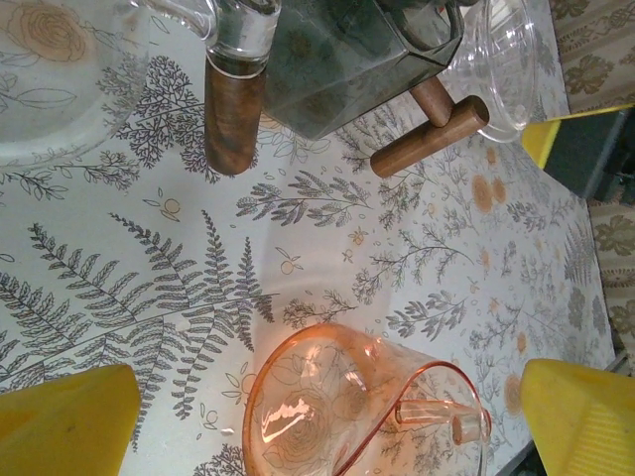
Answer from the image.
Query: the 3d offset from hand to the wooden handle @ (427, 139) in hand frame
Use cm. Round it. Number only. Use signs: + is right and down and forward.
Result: (+6, -2, +17)
